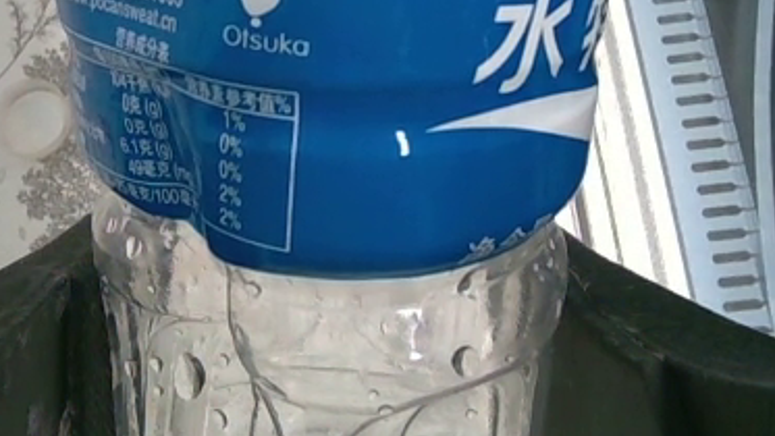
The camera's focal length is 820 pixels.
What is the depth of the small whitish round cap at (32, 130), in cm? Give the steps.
Physical size ≈ 4.2 cm
Endpoints: (32, 79), (32, 158)
Size in pixels = 158 − 79 = 79 px
Depth = focal length × physical size / size in pixels = 820 × 4.2 / 79 = 43.6 cm
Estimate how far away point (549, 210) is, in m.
0.079
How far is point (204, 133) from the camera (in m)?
0.074
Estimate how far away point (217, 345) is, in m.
0.082
